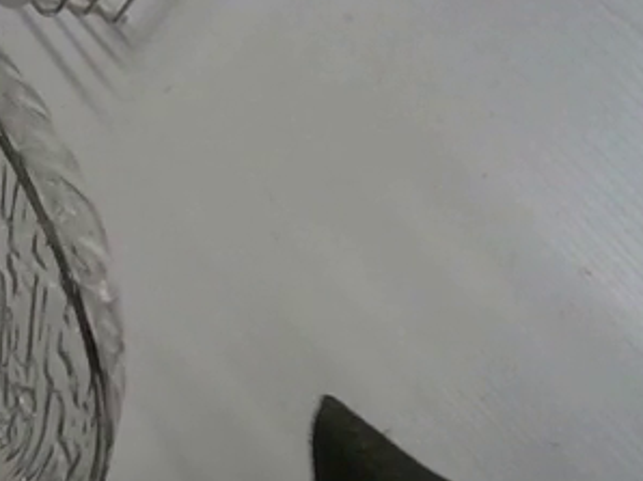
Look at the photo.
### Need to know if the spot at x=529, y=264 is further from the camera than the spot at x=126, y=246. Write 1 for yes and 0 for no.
0

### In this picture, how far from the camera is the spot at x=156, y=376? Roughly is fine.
Estimated at 20 in.

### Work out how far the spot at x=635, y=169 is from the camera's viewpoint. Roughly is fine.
Roughly 15 in.

